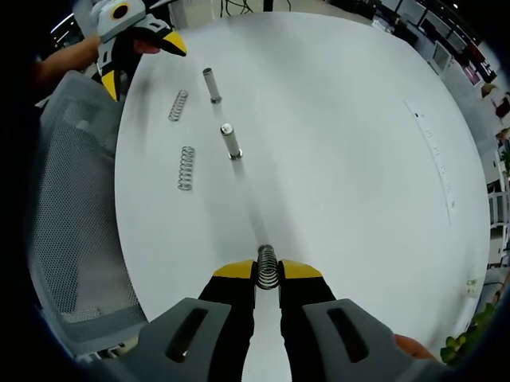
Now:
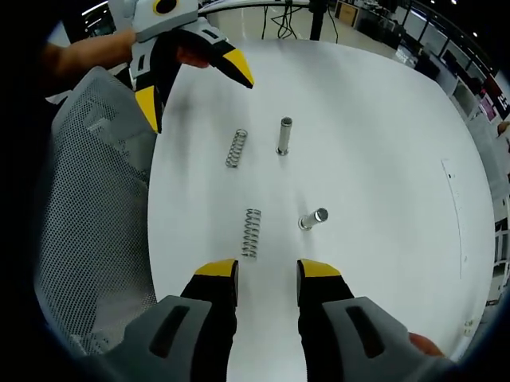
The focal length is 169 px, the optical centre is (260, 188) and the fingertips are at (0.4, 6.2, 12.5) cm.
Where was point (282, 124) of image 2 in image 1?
[204, 73]
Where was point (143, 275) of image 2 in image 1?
[114, 244]
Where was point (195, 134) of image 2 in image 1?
[152, 102]
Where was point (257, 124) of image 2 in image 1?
[200, 84]
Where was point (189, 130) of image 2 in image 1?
[148, 101]
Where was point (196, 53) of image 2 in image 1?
[148, 42]
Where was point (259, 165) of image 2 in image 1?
[197, 115]
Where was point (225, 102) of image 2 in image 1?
[177, 74]
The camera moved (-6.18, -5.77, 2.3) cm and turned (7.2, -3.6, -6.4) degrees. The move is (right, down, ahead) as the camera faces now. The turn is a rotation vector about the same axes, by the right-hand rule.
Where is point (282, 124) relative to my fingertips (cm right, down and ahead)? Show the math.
Match in image 1: (204, 73)
Lens distortion: too large to triangulate
Depth by eye: about 16.1 cm
Right of the camera: about 2.2 cm
Down from the camera: about -6.4 cm
Offset = (right, down, depth) - fingertips = (2.2, -6.4, 16.1) - (0.4, 6.2, 12.5) = (1.8, -12.6, 3.6) cm
Would closing now pinch that exact spot? no
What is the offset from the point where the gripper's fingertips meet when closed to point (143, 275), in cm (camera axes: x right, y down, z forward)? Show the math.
Match in image 1: (114, 244)
Lens distortion: too large to triangulate
Depth by eye: about 17.7 cm
Right of the camera: about -17.1 cm
Down from the camera: about 12.8 cm
Offset = (right, down, depth) - fingertips = (-17.1, 12.8, 17.7) - (0.4, 6.2, 12.5) = (-17.5, 6.6, 5.2) cm
Would closing now pinch that exact spot? no
